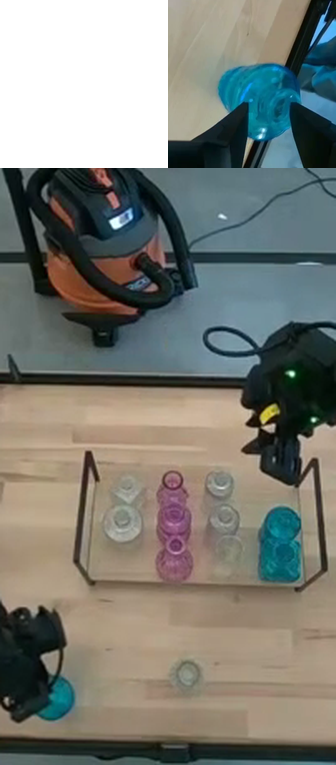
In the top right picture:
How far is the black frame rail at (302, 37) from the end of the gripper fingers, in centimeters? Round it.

17 cm.

